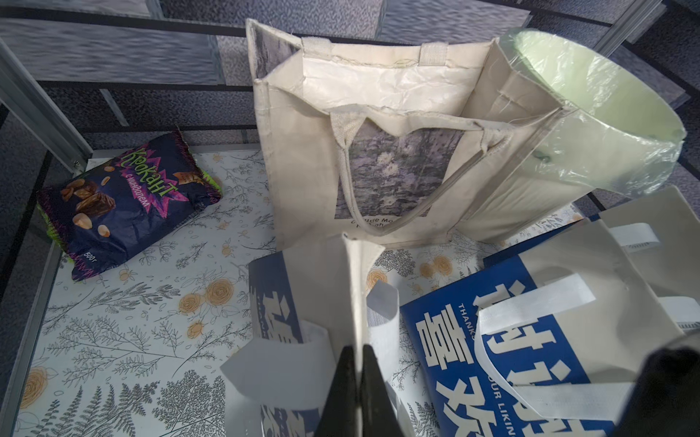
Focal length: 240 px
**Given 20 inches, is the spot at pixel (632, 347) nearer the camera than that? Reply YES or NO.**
YES

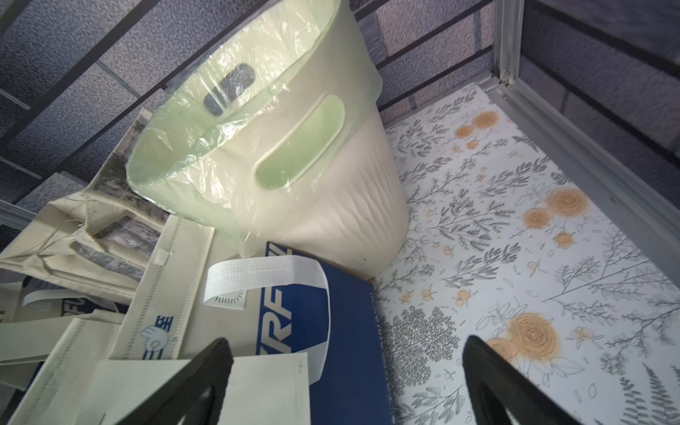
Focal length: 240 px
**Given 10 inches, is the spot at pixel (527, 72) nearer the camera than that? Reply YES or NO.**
NO

